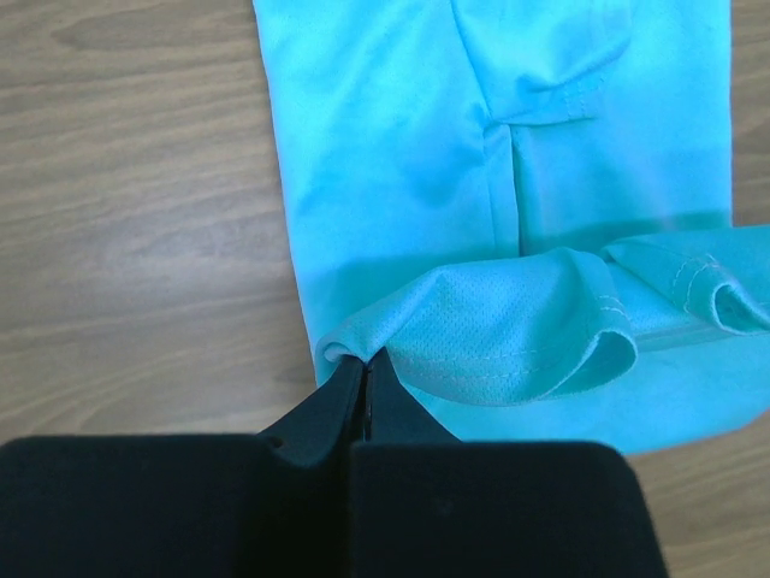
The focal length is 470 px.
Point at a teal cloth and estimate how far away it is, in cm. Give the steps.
Location: (507, 167)
Opposite edges: (288, 225), (729, 225)
Size in the image = 729 − 288 = 441 px
True size ≈ 21.8 cm
Distance = focal length × true size / size in the image = 470 × 21.8 / 441 = 23.2 cm
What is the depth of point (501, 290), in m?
0.149
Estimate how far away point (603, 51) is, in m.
0.212
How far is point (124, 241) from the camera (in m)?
0.213
